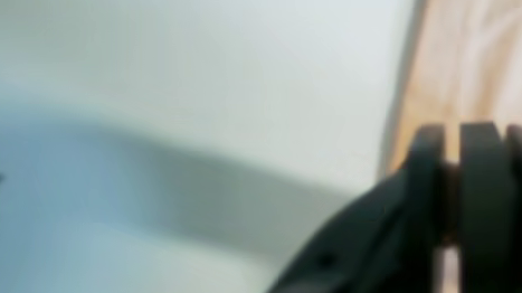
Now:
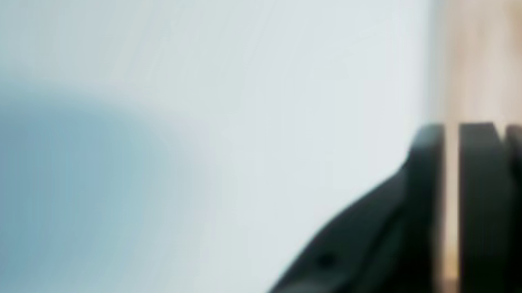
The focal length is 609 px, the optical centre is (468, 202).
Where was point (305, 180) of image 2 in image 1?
[307, 31]
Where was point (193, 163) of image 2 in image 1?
[206, 7]
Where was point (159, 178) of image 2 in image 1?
[175, 17]
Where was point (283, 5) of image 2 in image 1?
out of view
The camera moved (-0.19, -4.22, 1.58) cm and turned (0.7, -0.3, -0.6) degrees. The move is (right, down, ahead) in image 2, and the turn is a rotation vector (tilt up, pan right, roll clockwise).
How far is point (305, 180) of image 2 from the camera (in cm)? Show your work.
Match in image 1: (307, 31)
Lens distortion: small
With the camera's turn undone = (307, 31) rotated by (-0.7, 0.3, 0.6) degrees = (313, 38)
Disparity in y = 38 - 180 = -142 px
Pixels from centre = 38 - 202 = -164 px
Depth = (focal length * move down - pixels from centre * move ahead) / disparity = (609 * (-4.22) - (-164) * 1.58) / (-142) = (-2569.98 - (-259.12)) / (-142) = -2310.86 / (-142) = 16.3 cm
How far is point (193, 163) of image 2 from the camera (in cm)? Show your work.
Match in image 1: (206, 7)
Lens distortion: small
With the camera's turn undone = (206, 7) rotated by (-0.7, 0.3, 0.6) degrees = (213, 13)
Disparity in y = 13 - 163 = -150 px
Pixels from centre = 13 - 202 = -189 px
Depth = (focal length * move down - pixels from centre * move ahead) / disparity = (609 * (-4.22) - (-189) * 1.58) / (-150) = (-2569.98 - (-298.62)) / (-150) = -2271.36 / (-150) = 15.1 cm
